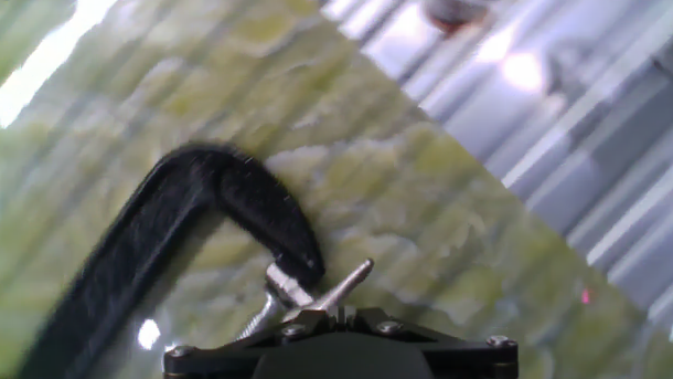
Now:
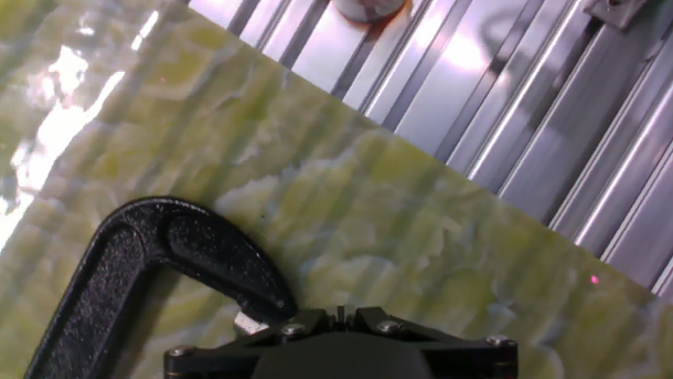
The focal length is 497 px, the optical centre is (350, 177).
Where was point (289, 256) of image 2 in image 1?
[324, 222]
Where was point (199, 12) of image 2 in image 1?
out of view
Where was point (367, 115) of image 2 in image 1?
[425, 108]
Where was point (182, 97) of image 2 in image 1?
[259, 55]
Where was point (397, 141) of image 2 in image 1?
[446, 138]
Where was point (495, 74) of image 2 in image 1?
[548, 94]
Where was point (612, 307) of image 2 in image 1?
[605, 324]
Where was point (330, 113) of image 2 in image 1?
[390, 99]
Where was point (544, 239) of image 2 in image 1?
[559, 250]
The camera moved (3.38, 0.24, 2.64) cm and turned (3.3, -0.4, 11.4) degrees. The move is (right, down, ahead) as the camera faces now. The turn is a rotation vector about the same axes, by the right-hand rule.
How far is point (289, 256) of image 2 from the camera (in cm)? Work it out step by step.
In image 1: (324, 222)
Lens distortion: small
Without the rotation = (324, 222) rotated by (-3.3, 0.4, -11.4) degrees = (340, 255)
Parallax in x = 340 - 289 = 51 px
Pixels from centre = 340 - 350 = -10 px
Depth = (focal length * move right - pixels from centre * move ahead) / parallax = (497 * 3.38 - (-10) * 2.64) / 51 = (1679.86 - (-26.4)) / 51 = 1706.26 / 51 = 33.5 cm
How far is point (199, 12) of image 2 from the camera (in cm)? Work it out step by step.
In image 1: out of view, so can't triangulate
Depth by eye ≈ 32.8 cm
